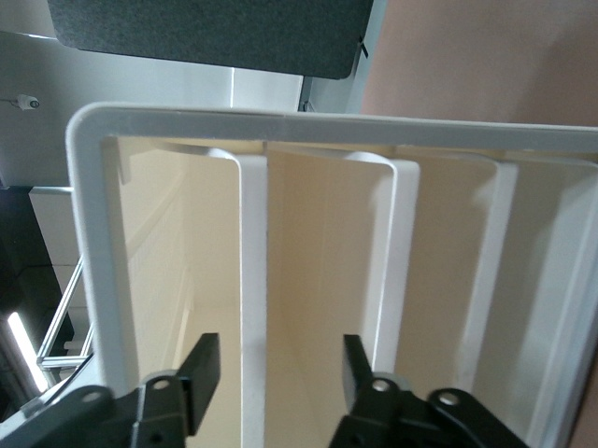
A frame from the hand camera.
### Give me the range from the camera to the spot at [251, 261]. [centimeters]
The depth of the spot at [251, 261] is 16.4 centimetres.

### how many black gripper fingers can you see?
There are two black gripper fingers.

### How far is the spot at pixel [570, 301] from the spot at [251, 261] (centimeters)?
The segment joining the spot at pixel [570, 301] and the spot at [251, 261] has a length of 20.8 centimetres.

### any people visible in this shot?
No, there's nobody in view.

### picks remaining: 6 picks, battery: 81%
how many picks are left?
6 picks left

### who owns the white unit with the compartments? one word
Unknown

